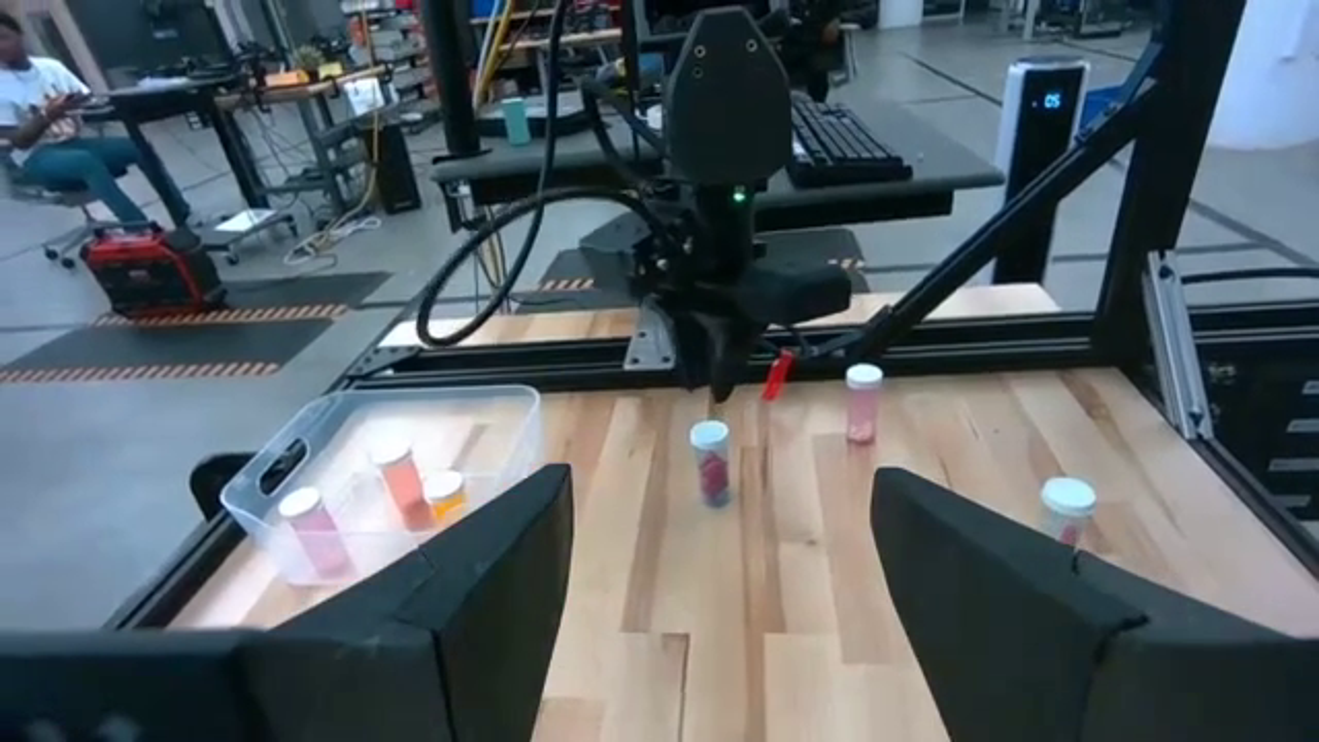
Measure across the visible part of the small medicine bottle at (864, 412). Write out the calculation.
Physical size: about 6.2 cm
Edge pixels: (864, 365), (864, 442)
Size in the image = 442 - 365 = 77 px
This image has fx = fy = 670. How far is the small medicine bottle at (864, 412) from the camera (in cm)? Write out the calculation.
Distance = focal length * physical size / size in the image = 670 * 6.2 / 77 = 53.9 cm
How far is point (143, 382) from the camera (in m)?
2.587
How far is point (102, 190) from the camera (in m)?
3.335
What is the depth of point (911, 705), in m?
0.344
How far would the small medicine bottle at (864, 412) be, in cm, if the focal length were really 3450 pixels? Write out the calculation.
Distance = focal length * physical size / size in the image = 3450 * 6.2 / 77 = 277.8 cm
